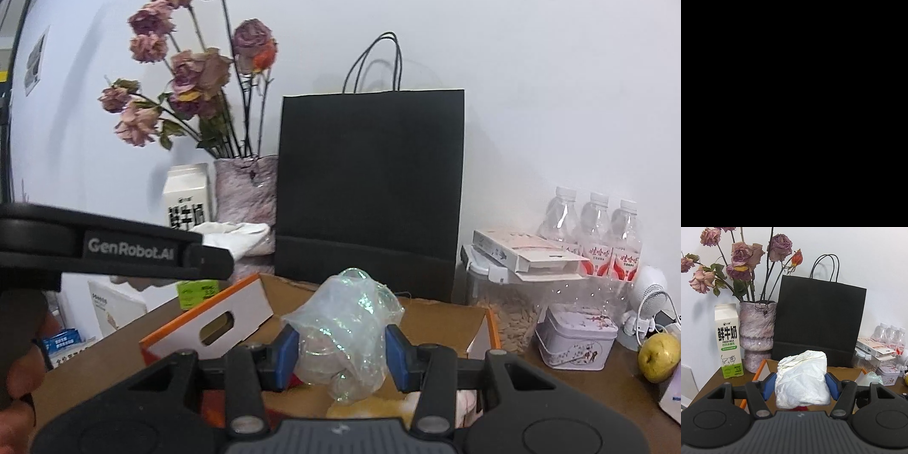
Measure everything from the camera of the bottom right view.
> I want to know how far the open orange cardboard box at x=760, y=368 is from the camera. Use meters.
0.343 meters.
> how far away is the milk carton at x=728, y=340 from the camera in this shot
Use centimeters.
35.1 centimeters.
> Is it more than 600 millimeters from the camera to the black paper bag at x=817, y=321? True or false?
False.
